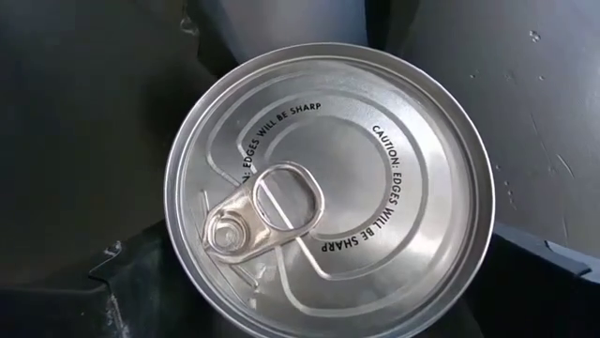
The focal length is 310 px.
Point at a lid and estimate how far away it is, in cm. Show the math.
Position in the image: (325, 109)
Opposite edges: (165, 190), (492, 190)
Apparent size = 492 - 165 = 327 px
Actual size ≈ 8.9 cm
Distance from the camera = focal length * actual size / apparent size = 310 * 8.9 / 327 = 8.4 cm
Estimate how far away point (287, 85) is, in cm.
9.2
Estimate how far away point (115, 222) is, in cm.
11.6
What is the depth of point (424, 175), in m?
0.08
